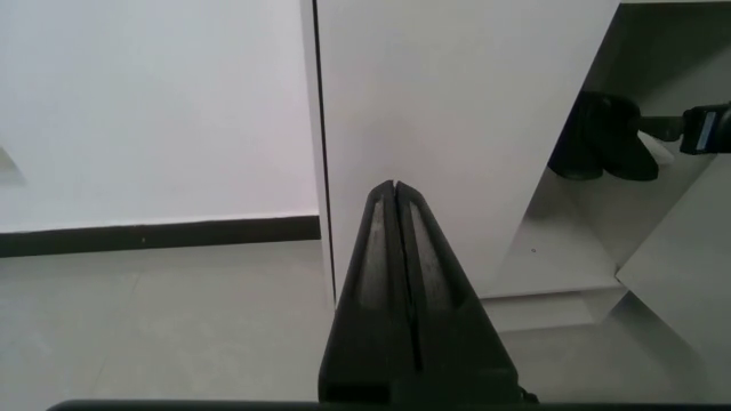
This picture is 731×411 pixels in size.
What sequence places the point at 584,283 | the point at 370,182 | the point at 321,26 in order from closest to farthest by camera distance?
1. the point at 321,26
2. the point at 370,182
3. the point at 584,283

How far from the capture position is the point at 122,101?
492mm

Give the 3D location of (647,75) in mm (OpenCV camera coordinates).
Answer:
(371, -176, 469)

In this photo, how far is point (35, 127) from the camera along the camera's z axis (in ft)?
1.652

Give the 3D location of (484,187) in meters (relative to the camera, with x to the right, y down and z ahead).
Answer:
(0.120, -0.023, 0.358)

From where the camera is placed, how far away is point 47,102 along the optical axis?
1.585 ft

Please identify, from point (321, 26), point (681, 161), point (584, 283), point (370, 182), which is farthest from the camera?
point (584, 283)

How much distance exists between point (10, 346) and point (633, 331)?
993mm

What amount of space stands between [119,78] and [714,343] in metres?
0.792

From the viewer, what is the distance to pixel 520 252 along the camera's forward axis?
0.551 meters

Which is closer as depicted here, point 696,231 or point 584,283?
point 696,231

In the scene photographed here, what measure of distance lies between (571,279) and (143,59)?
2.152ft

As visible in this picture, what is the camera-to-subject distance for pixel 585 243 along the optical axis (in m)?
0.563

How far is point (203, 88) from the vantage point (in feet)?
1.615

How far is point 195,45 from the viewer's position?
0.457 meters

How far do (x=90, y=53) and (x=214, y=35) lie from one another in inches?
6.10

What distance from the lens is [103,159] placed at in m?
0.544

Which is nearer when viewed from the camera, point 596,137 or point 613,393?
point 596,137

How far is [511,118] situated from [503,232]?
0.149 meters

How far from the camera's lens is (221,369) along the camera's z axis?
54.0 centimetres

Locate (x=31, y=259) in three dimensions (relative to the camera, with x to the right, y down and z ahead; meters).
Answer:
(-0.579, 0.085, 0.639)

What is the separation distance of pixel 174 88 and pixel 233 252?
11.69 inches

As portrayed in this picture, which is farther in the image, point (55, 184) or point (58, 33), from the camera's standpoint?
point (55, 184)
